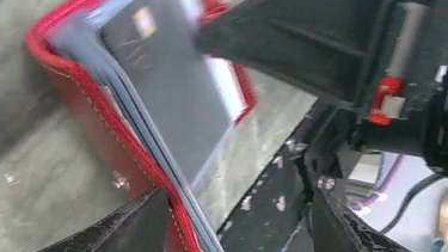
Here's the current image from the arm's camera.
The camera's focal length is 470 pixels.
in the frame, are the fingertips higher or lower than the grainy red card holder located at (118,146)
Lower.
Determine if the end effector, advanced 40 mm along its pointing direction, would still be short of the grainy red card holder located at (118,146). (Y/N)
N.
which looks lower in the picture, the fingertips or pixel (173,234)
Pixel (173,234).
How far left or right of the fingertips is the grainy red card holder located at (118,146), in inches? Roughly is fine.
Left by 2 in.
